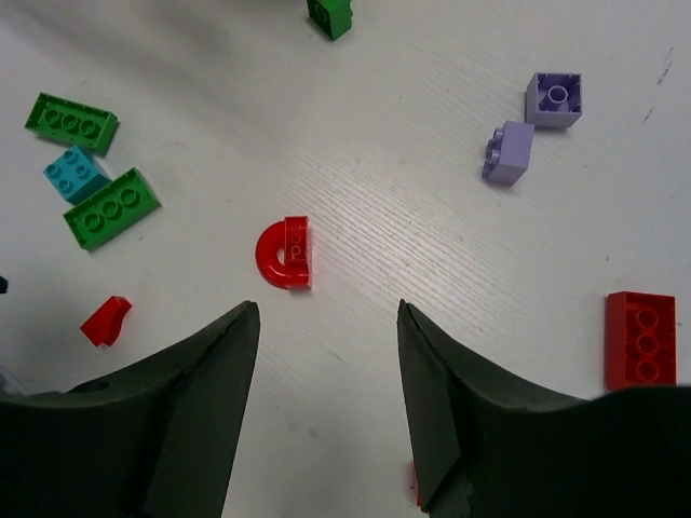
Report the depth value at the red arch seen at (x=286, y=254). Answer in inches. No need to be exact. Format: JSON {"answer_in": 11}
Quick one: depth of the spot at (x=188, y=42)? Answer in inches. No need to be exact. Format: JSON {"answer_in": 14}
the camera and the spot at (x=139, y=137) more than 30 inches apart? Format: JSON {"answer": false}
